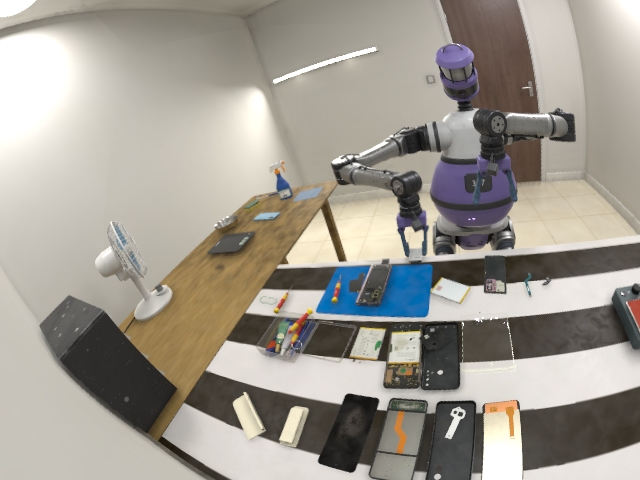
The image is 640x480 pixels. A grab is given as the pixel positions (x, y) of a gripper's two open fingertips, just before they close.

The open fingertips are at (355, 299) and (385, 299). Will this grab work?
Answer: No

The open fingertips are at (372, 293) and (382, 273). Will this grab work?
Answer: No

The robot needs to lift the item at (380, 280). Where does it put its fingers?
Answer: [[360, 285], [391, 286]]

